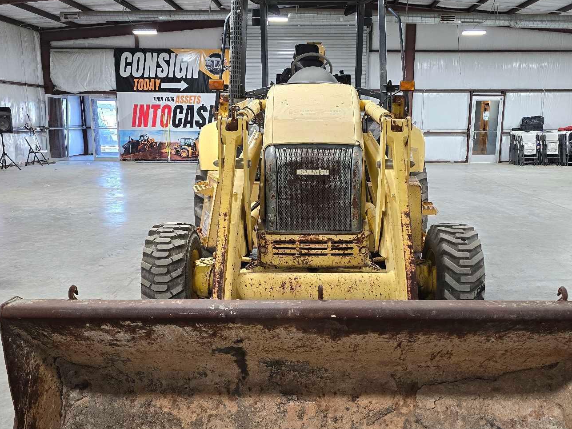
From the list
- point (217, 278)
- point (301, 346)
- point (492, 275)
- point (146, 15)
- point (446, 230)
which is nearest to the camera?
point (301, 346)

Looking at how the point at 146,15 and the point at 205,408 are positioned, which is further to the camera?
the point at 146,15

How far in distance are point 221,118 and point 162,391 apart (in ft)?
6.53

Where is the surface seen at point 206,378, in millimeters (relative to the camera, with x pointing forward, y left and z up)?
(2433, 349, -728)

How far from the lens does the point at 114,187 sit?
46.6 ft

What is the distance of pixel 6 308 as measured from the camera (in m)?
2.20

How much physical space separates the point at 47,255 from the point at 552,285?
19.3ft

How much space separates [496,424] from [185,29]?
2263 centimetres

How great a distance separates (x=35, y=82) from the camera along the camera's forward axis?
2295cm

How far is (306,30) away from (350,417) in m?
6.03

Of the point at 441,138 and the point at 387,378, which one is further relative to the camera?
the point at 441,138

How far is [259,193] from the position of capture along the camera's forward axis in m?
3.91

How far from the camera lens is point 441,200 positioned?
11452mm

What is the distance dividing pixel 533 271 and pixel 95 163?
19.1 metres

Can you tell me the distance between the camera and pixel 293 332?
2.24 metres

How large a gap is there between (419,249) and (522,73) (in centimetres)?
2115

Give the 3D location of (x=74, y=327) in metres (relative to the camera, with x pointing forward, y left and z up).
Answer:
(2.26, 0.85, -0.46)

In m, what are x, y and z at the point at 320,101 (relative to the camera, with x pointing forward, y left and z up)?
(3.85, -0.24, 0.77)

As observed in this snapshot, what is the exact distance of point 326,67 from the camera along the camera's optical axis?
17.6ft

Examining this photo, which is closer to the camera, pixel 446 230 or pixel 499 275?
pixel 446 230

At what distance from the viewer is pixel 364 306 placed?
7.06 ft

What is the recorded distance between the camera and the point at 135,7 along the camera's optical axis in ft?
68.1

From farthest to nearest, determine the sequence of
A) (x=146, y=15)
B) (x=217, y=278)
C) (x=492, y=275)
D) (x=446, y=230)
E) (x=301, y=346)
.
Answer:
(x=146, y=15) > (x=492, y=275) > (x=446, y=230) > (x=217, y=278) > (x=301, y=346)
